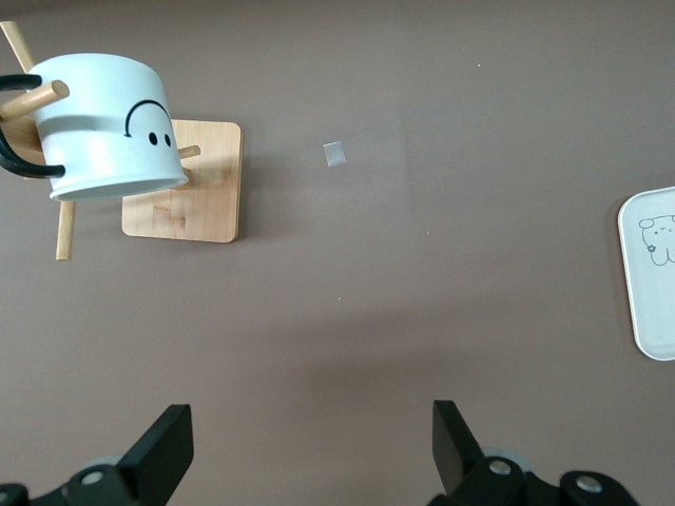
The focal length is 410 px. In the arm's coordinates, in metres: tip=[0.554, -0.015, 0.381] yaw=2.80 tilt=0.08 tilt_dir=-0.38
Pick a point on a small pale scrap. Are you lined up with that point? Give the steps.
Small pale scrap: pixel (334, 155)
Going straight down, the gripper lands at: (357, 278)
Gap right in the image ≈ -0.027 m
Gap up in the image ≈ 0.165 m
Image right, in the arm's axes = (cos(yaw), sin(yaw)) = (cos(2.80), sin(2.80)) = (-0.942, 0.335)
Image up, in the arm's axes = (-sin(yaw), cos(yaw)) = (-0.335, -0.942)
Move = gap right * image right + gap up * image up = -0.027 * (-0.942, 0.335) + 0.165 * (-0.335, -0.942) = (-0.030, -0.164) m
Goal = tip + move = (0.554, -0.015) + (-0.030, -0.164) = (0.524, -0.179) m
Length of the move = sqrt((-0.030)^2 + (-0.164)^2) = 0.167 m
Lined up (within 0.02 m)? 0.167 >= 0.02, so no
